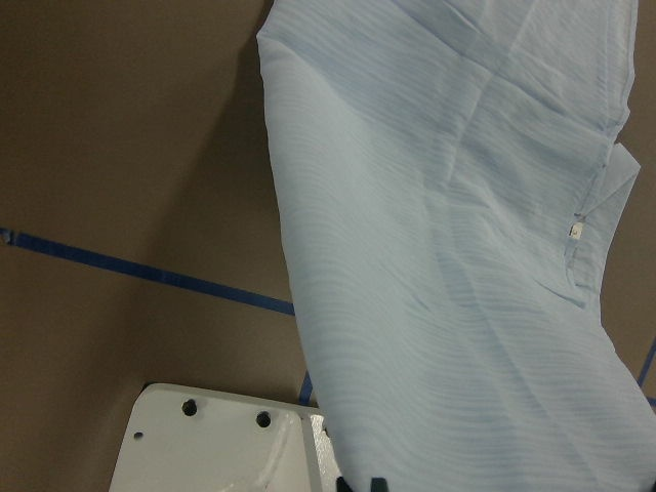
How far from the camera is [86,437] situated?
1.171 feet

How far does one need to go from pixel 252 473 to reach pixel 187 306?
0.143m

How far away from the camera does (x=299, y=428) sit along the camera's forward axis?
38.8 cm

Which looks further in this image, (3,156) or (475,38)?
(475,38)

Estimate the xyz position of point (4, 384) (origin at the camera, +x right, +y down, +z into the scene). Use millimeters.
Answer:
(-228, 96, 333)

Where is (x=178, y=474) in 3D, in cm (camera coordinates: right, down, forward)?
(-11.3, 17.1, 36.0)

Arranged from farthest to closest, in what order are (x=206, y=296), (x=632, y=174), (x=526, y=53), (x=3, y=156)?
(x=632, y=174)
(x=526, y=53)
(x=206, y=296)
(x=3, y=156)

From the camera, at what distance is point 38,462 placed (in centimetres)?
35.0

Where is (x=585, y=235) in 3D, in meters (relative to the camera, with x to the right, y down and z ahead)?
(0.250, -0.013, 0.463)

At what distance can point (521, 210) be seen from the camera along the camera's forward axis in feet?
1.389

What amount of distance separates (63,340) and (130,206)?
0.353 feet

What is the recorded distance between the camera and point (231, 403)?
0.370 meters

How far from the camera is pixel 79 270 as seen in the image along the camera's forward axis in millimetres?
332

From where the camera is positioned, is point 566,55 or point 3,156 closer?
point 3,156

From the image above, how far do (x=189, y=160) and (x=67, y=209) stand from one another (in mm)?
88

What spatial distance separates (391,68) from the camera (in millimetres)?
357

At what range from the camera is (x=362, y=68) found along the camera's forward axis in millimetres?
349

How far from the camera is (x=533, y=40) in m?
0.399

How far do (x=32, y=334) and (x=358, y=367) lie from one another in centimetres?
25.6

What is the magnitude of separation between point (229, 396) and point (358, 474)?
21.5cm

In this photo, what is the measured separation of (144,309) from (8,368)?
0.322 ft

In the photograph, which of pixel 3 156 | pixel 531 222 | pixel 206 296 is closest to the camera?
pixel 3 156
